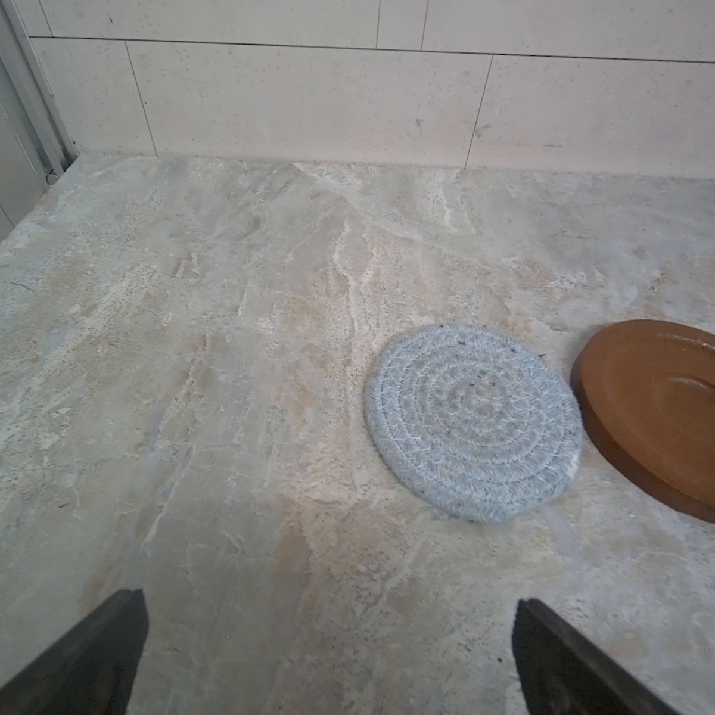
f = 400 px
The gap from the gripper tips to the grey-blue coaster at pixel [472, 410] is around 13 cm.
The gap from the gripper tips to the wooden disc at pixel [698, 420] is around 22 cm.
